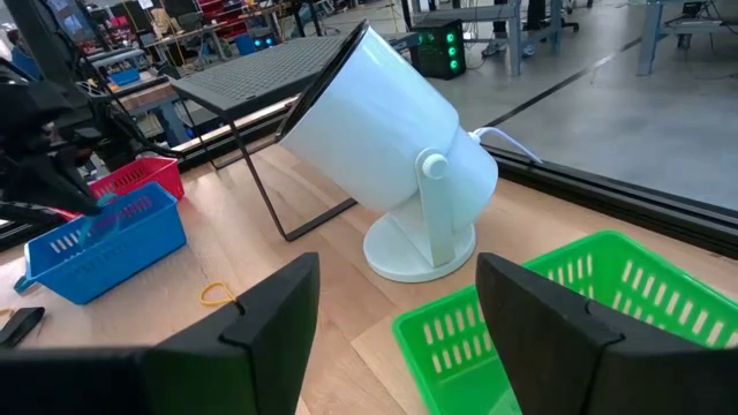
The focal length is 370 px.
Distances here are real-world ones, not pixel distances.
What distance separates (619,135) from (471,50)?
2.19 m

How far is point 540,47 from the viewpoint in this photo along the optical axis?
3404 mm

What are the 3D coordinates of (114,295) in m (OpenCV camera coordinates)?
(-0.275, 0.097, 0.403)

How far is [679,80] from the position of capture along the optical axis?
2.23 m

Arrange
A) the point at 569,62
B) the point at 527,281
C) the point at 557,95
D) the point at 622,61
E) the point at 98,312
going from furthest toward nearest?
the point at 569,62 → the point at 622,61 → the point at 557,95 → the point at 98,312 → the point at 527,281

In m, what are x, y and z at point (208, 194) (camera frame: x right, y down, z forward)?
(-0.243, -0.019, 0.568)

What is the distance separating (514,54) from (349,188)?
3.13m

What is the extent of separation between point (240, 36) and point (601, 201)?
423.7 cm

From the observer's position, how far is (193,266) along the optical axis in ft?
1.36

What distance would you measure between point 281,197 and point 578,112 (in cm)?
224.4

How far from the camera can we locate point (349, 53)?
0.753 ft

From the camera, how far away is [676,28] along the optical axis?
2.57m

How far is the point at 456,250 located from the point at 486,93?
2.73 metres

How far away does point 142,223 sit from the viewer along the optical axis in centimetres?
40.8

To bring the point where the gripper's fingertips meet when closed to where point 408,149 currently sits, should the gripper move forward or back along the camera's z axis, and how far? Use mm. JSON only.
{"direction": "forward", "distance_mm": 135}

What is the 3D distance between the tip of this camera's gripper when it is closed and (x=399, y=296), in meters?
0.20

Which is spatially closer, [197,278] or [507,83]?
[197,278]

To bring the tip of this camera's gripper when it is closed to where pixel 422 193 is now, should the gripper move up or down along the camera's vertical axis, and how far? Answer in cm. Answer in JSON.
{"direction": "up", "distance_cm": 2.8}

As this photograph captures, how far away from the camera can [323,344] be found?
28.4 centimetres

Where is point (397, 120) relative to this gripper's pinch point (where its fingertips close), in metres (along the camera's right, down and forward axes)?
(0.008, -0.073, 0.128)

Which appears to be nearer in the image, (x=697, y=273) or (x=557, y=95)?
(x=697, y=273)

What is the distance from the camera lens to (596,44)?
3.12 meters

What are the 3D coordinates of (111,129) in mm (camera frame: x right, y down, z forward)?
(-410, -123, 593)

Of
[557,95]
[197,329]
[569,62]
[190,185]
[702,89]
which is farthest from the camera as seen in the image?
[569,62]

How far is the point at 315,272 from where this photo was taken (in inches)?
3.87

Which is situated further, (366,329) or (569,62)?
(569,62)

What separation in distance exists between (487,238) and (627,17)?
4368mm
